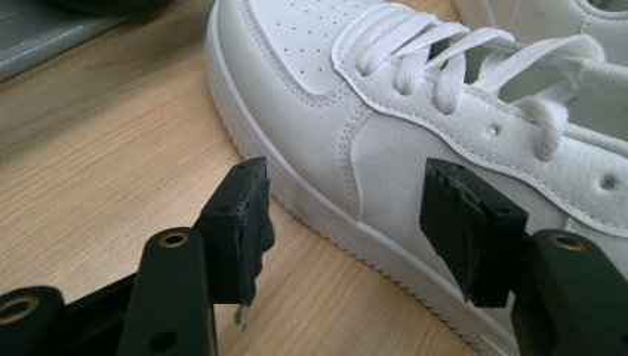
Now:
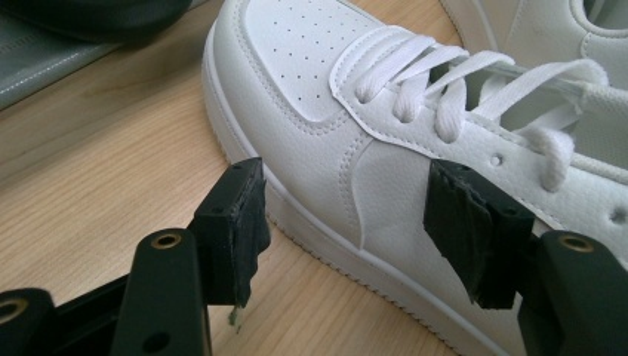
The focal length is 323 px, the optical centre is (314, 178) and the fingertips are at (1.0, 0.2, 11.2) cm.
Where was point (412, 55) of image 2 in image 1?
[413, 31]
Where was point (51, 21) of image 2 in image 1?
out of view
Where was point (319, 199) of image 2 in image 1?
[319, 171]
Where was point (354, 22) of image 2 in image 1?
[357, 0]
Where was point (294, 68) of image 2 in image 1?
[296, 42]
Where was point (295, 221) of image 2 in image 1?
[295, 195]
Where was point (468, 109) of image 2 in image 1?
[467, 81]
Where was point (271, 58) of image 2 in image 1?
[274, 32]
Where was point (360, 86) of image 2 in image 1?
[362, 60]
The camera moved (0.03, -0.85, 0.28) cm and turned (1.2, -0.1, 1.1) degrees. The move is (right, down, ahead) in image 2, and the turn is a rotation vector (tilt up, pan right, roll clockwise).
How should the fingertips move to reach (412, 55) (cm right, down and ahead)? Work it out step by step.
Same point in image 1: (413, 31)
Lens distortion: small
Corrected for the turn = (413, 31) rotated by (-1.2, 0.1, -1.1) degrees = (410, 37)
Parallax in y = 37 − 55 = -18 px
Pixels from centre = 37 − 178 = -141 px
Depth = (focal length × move down − pixels from centre × move ahead) / parallax = (323 × (-0.85) − (-141) × 0.28) / (-18) = (-274.55 − (-39.48)) / (-18) = -235.07 / (-18) = 13.1 cm
Right of the camera = (x − centre x) × depth / focal length = (412 − 314) × 13.1 / 323 = 4.0 cm
Down from the camera = (y − centre y) × depth / focal length = (55 − 178) × 13.1 / 323 = -5.0 cm
Offset = (right, down, depth) − fingertips = (4.0, -5.0, 13.1) − (1.0, 0.2, 11.2) = (3.0, -5.2, 1.9) cm
Between the fingers? no
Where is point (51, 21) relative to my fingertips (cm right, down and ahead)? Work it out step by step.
Same point in image 1: out of view, so can't triangulate
Depth by eye ≈ 14.4 cm
Right of the camera ≈ -11.9 cm
Down from the camera ≈ -7.1 cm
Offset = (right, down, depth) − fingertips = (-11.9, -7.1, 14.4) − (1.0, 0.2, 11.2) = (-12.9, -7.3, 3.2) cm
Between the fingers? no
